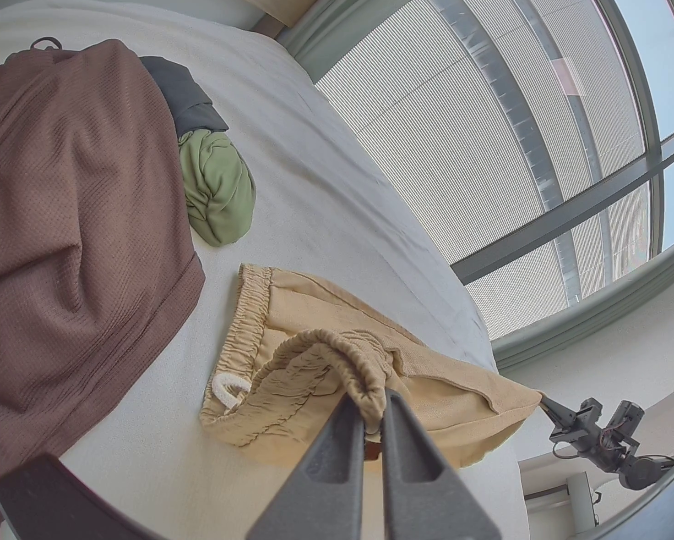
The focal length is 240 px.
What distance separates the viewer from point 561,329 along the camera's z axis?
1271 mm

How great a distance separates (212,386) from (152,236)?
0.398 ft

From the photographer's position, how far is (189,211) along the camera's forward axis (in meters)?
0.21

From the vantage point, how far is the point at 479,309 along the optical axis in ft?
4.63

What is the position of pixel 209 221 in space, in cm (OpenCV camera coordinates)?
(-12.5, -4.7, 21.9)

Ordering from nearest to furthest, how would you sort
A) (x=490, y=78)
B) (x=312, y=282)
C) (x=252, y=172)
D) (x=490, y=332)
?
(x=312, y=282) → (x=252, y=172) → (x=490, y=78) → (x=490, y=332)

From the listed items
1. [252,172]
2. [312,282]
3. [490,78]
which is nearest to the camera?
[312,282]

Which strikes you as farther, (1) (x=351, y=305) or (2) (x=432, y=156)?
(2) (x=432, y=156)

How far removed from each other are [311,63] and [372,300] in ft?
3.40

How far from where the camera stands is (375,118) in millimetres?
1001

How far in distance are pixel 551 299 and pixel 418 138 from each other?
4.816 ft

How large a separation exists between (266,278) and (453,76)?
3.985 ft

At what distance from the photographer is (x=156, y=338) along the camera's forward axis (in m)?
0.15

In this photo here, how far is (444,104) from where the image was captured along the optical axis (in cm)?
89.8

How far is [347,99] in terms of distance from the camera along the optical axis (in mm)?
966

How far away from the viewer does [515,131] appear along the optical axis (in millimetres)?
883

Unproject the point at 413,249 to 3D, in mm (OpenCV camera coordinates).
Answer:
(255, -71, 768)

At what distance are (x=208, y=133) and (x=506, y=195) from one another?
55.78 inches

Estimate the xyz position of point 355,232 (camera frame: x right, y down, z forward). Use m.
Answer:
(0.036, -0.077, 0.476)

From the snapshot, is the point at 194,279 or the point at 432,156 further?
the point at 432,156

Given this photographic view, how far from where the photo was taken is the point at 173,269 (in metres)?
0.18

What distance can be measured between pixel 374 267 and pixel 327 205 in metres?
0.15

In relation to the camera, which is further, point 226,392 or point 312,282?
point 312,282
